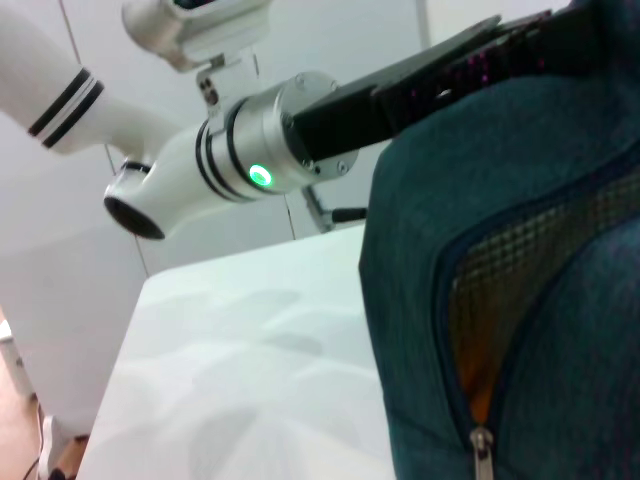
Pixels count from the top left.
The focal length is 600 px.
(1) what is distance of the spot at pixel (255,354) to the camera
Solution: 0.51 metres
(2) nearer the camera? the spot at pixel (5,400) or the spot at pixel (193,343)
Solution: the spot at pixel (193,343)
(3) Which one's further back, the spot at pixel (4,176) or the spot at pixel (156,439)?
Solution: the spot at pixel (4,176)
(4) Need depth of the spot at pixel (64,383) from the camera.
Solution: 1.42 metres
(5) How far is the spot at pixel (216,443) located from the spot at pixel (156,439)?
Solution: 0.05 metres
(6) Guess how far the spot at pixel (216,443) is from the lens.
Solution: 0.42 metres
